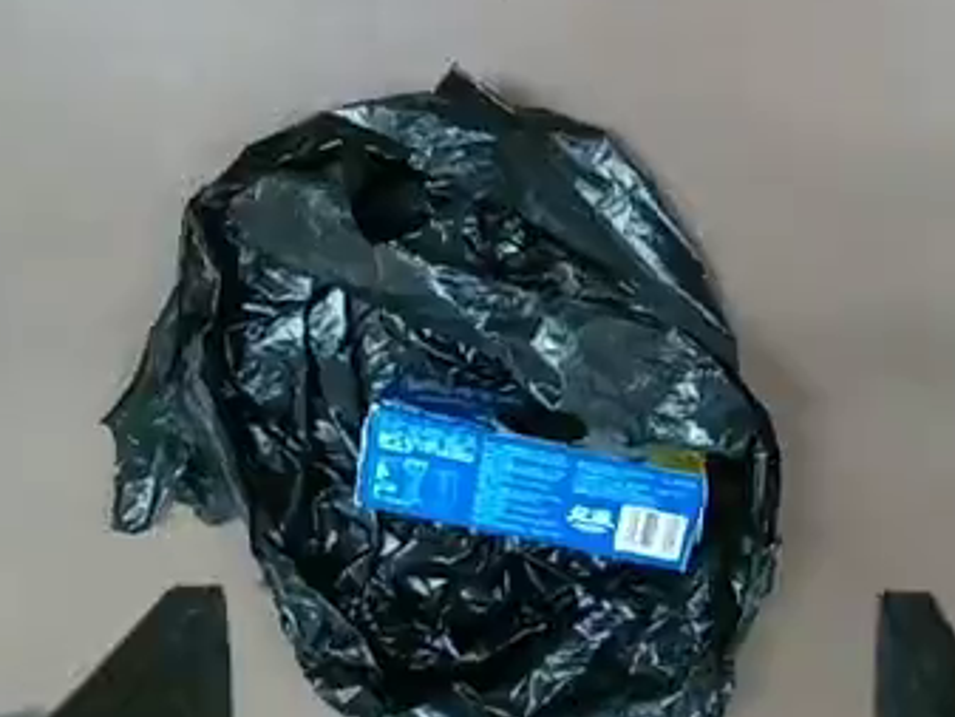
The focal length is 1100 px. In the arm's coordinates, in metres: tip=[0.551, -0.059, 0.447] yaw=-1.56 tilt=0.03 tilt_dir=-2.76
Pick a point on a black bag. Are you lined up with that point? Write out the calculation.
Black bag: pixel (500, 239)
Where the gripper would land: (605, 238)
Error right in the picture ≈ -0.049 m
Error up in the picture ≈ 0.002 m
Picture right, in the arm's axes = (cos(yaw), sin(yaw)) = (cos(-1.56), sin(-1.56)) = (0.011, -1.000)
Picture up, in the arm's axes = (-sin(yaw), cos(yaw)) = (1.000, 0.011)
Move = error right × picture right + error up × picture up = -0.049 × (0.011, -1.000) + 0.002 × (1.000, 0.011) = (0.001, 0.049) m
Target = tip + move = (0.551, -0.059) + (0.001, 0.049) = (0.552, -0.010) m
Distance to move = √(0.001² + 0.049²) = 0.049 m
Lined up (within 0.02 m)? 0.049 ≥ 0.02, so no
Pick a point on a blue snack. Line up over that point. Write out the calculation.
Blue snack: pixel (531, 483)
Where the gripper would land: (605, 238)
Error right in the picture ≈ -0.039 m
Error up in the picture ≈ -0.128 m
Picture right, in the arm's axes = (cos(yaw), sin(yaw)) = (cos(-1.56), sin(-1.56)) = (0.011, -1.000)
Picture up, in the arm's axes = (-sin(yaw), cos(yaw)) = (1.000, 0.011)
Move = error right × picture right + error up × picture up = -0.039 × (0.011, -1.000) + (-0.128) × (1.000, 0.011) = (-0.128, 0.038) m
Target = tip + move = (0.551, -0.059) + (-0.128, 0.038) = (0.423, -0.021) m
Distance to move = √((-0.128)² + 0.038²) = 0.134 m
Already lined up (within 0.02 m)? 0.134 ≥ 0.02, so no
